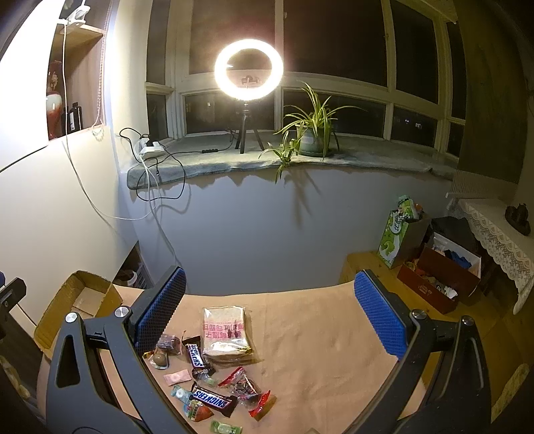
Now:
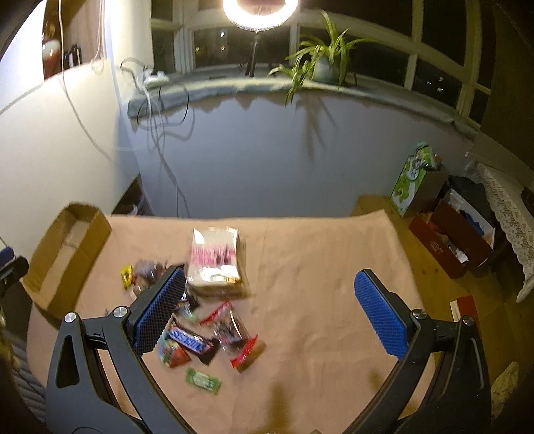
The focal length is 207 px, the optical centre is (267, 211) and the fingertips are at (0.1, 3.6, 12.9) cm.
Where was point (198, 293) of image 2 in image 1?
[214, 361]
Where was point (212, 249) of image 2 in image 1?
[223, 324]
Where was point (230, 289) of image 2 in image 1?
[242, 357]
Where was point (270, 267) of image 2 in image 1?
[273, 336]
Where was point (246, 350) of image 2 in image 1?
[261, 403]
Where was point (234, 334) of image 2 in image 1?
[250, 391]
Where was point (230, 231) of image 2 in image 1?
[237, 308]
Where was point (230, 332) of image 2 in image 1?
[247, 390]
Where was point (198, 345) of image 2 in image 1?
[218, 402]
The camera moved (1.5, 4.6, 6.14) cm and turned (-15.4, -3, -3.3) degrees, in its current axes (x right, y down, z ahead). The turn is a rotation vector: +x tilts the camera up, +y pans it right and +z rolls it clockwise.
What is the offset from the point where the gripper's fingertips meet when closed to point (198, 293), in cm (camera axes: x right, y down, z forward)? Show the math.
In image 1: (214, 361)
Lens distortion: too large to triangulate
Depth by eye ≈ 27.2 cm
Right of the camera ≈ -10.0 cm
Down from the camera ≈ 11.9 cm
From the fingertips = (right, down, depth) - fingertips = (-10.0, 11.9, 27.2) - (0.1, 3.6, 12.9) = (-10.1, 8.3, 14.3) cm
Between the fingers? no
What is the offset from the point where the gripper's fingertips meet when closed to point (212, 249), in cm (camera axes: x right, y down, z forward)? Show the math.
In image 1: (223, 324)
Lens distortion: too large to triangulate
Depth by eye ≈ 30.5 cm
Right of the camera ≈ -8.4 cm
Down from the camera ≈ 5.8 cm
From the fingertips = (right, down, depth) - fingertips = (-8.4, 5.8, 30.5) - (0.1, 3.6, 12.9) = (-8.5, 2.2, 17.6) cm
Between the fingers? no
